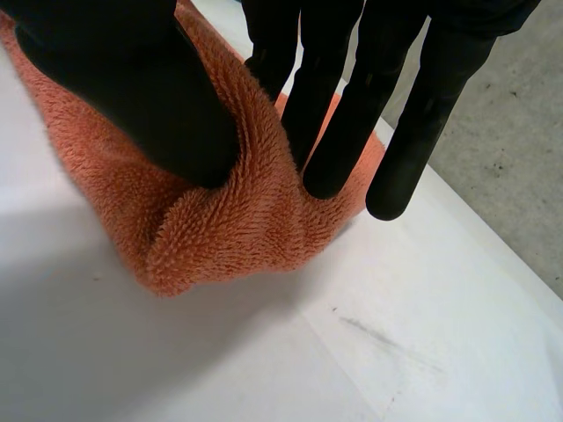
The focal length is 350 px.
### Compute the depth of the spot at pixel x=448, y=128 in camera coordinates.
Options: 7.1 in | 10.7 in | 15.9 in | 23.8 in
23.8 in

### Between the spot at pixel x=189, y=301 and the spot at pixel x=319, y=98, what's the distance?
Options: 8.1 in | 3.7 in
3.7 in

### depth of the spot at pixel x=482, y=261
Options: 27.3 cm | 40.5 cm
40.5 cm

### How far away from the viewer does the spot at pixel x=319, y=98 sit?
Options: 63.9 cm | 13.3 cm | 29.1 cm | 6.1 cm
13.3 cm

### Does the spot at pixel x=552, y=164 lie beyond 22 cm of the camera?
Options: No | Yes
Yes

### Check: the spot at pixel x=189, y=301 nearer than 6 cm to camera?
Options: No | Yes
No

